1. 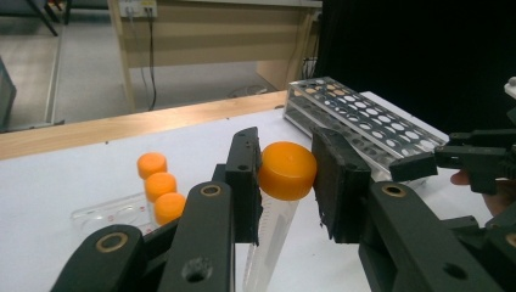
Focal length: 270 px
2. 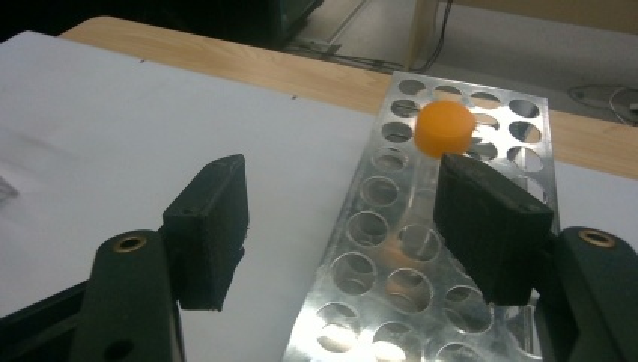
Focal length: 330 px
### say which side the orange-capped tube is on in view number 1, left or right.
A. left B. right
A

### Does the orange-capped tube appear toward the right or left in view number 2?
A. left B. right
B

